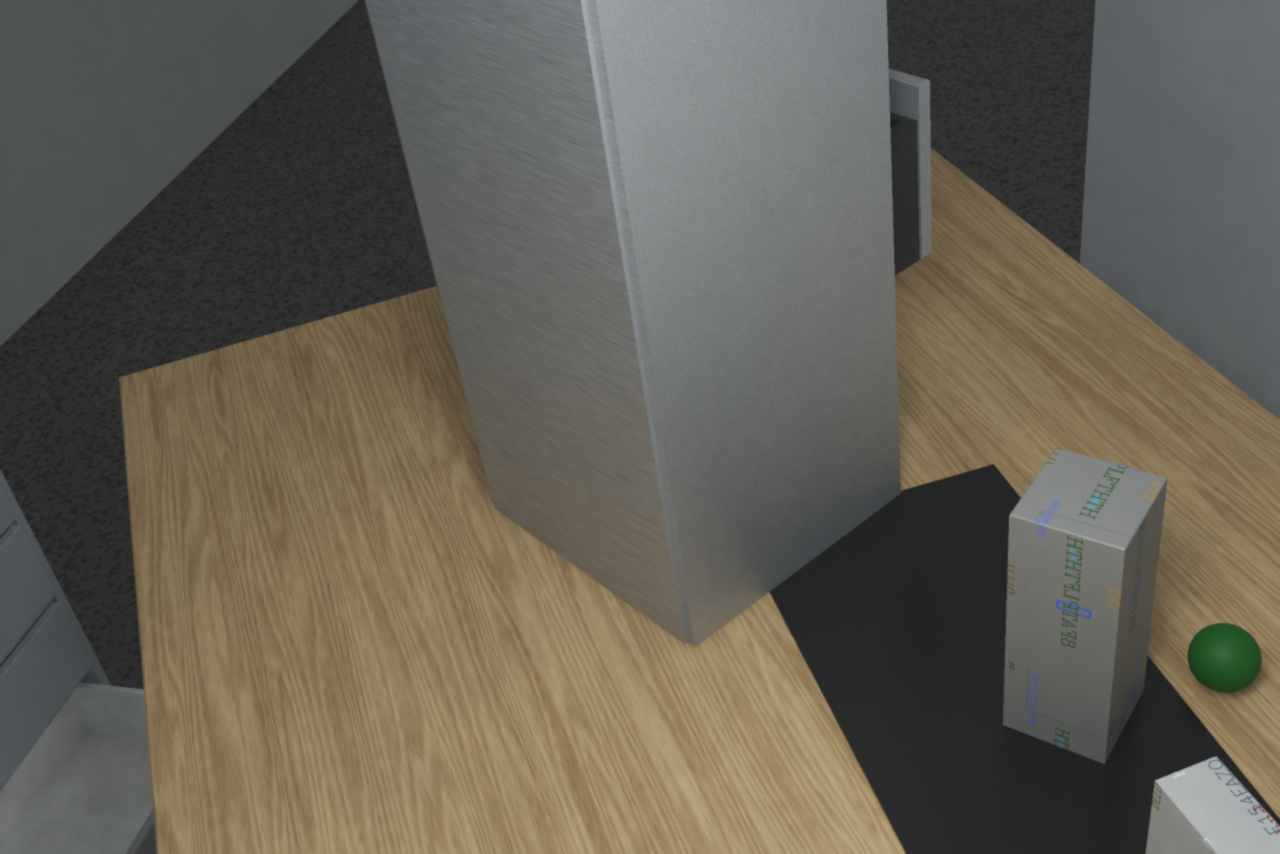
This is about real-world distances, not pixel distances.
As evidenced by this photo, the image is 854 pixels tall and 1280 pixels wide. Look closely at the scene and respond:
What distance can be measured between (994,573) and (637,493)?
0.287m

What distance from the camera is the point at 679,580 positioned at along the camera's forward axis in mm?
1021

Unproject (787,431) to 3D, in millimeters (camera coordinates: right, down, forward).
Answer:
(106, 3, 1026)

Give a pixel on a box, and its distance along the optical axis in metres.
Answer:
(1080, 600), 0.853 metres

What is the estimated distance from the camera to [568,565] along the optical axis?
1.149 metres

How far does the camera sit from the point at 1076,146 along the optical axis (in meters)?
3.192

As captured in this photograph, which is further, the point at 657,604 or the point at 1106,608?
the point at 657,604

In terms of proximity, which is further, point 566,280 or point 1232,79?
point 1232,79

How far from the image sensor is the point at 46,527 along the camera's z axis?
2.565 meters

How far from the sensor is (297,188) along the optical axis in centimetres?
355.1

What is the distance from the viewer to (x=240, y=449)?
1.340 metres

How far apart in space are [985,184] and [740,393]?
90.49 inches

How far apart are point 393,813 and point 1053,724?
445 millimetres

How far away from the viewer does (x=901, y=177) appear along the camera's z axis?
3.430 ft

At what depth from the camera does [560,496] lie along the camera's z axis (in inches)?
43.29

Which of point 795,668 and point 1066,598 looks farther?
point 795,668

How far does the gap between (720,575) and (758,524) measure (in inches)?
1.84

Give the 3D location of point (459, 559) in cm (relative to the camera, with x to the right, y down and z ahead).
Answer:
(-14.8, 10.9, 117.3)
